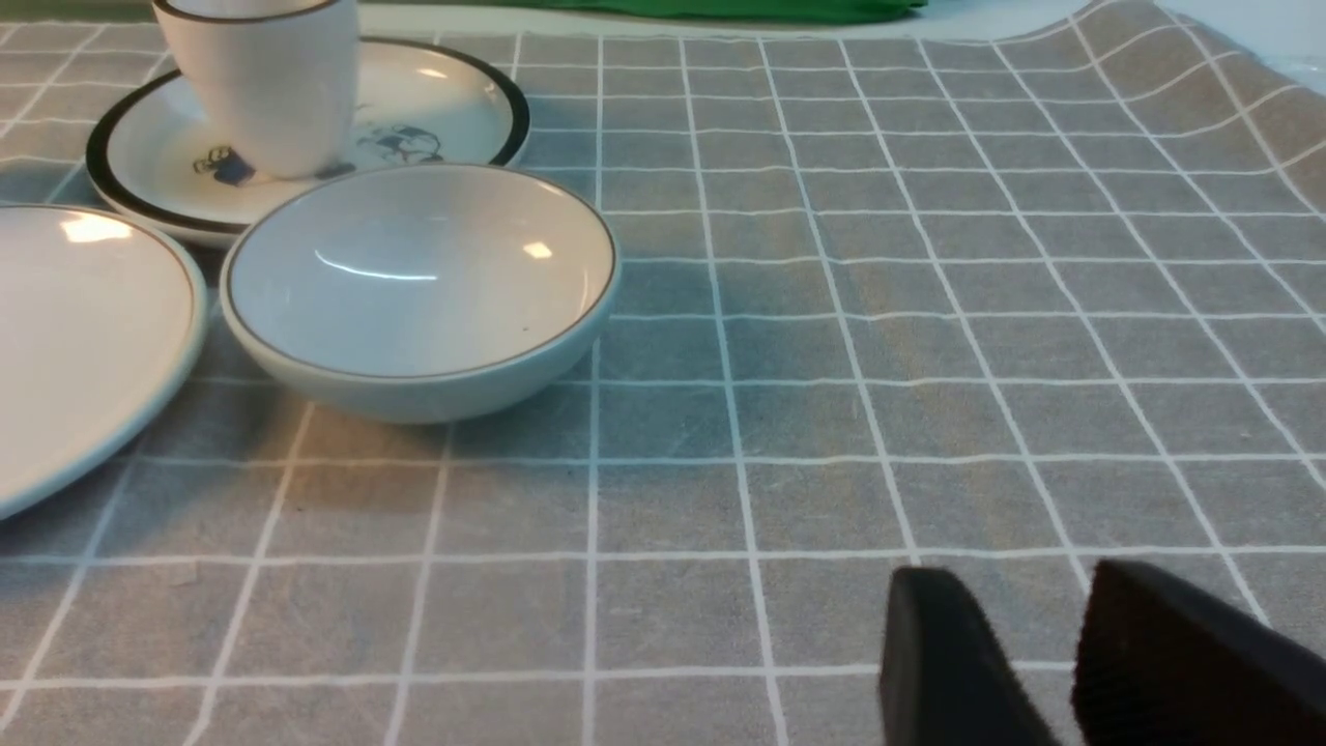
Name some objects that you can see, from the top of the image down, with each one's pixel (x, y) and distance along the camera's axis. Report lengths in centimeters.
1. white cup: [279, 79]; 38.4 cm
2. white plate with black rim: [155, 156]; 42.9 cm
3. white bowl: [429, 292]; 36.1 cm
4. white plate: [103, 316]; 34.6 cm

